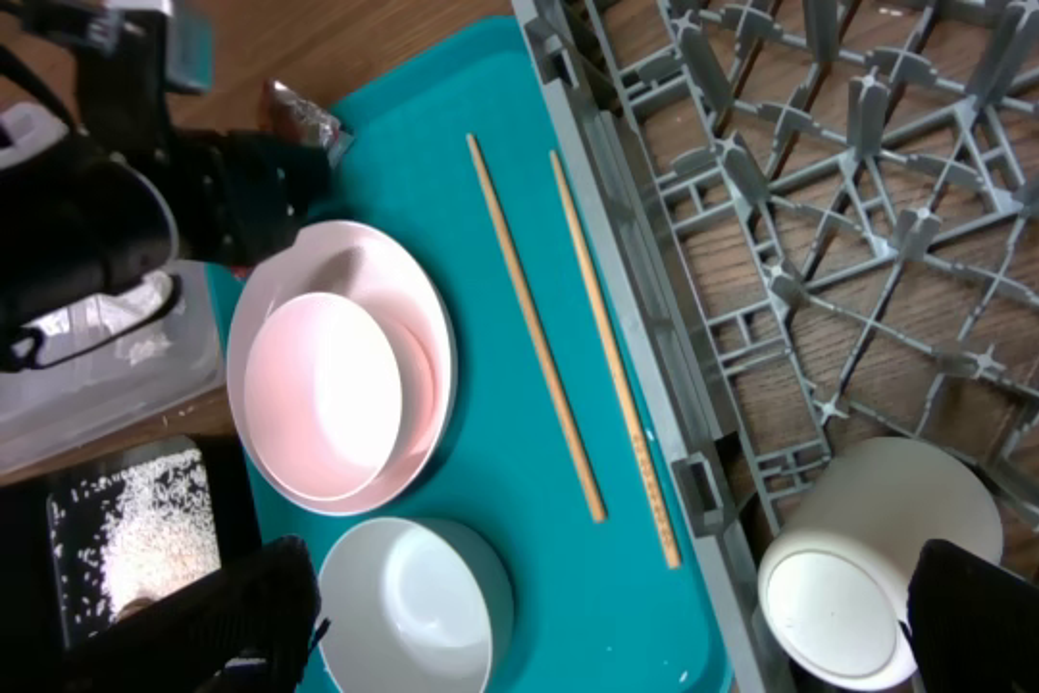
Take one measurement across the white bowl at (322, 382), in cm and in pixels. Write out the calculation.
Physical size ≈ 12.6 cm
Edge pixels: (323, 293), (323, 499)
Apparent size = 499 - 293 = 206 px
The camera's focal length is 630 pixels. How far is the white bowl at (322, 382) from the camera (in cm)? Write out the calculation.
Distance from the camera = focal length * physical size / apparent size = 630 * 12.6 / 206 = 38.5 cm
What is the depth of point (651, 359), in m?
0.237
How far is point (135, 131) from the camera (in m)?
0.288
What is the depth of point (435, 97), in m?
0.393
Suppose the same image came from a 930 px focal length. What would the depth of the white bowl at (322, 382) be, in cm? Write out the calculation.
Distance from the camera = focal length * physical size / apparent size = 930 * 12.6 / 206 = 56.9 cm
